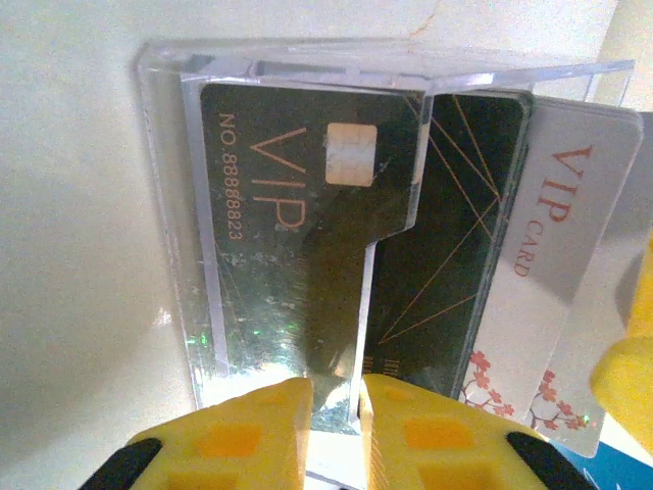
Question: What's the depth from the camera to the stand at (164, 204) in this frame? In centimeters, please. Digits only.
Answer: 7.9

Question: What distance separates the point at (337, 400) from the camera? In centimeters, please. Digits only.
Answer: 9.9

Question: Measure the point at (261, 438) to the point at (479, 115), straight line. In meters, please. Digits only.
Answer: 0.066

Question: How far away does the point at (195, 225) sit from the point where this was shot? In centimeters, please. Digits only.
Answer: 8.1

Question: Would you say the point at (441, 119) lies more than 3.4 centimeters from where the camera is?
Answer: Yes

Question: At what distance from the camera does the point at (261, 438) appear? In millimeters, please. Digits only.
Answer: 64

